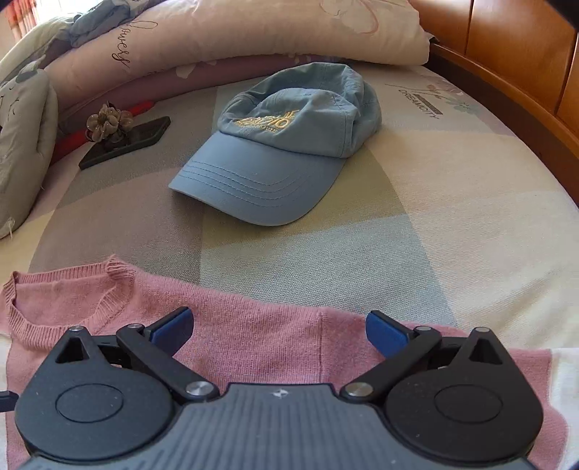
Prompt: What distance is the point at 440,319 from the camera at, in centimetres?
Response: 15.6 centimetres.

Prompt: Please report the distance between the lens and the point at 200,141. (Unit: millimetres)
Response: 308 millimetres.

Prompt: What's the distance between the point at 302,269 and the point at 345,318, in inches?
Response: 2.0 inches.

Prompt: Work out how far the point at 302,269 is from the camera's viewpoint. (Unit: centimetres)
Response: 19.3 centimetres.

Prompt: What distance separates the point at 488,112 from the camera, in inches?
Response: 12.7 inches.

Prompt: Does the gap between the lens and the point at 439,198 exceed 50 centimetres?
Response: No.

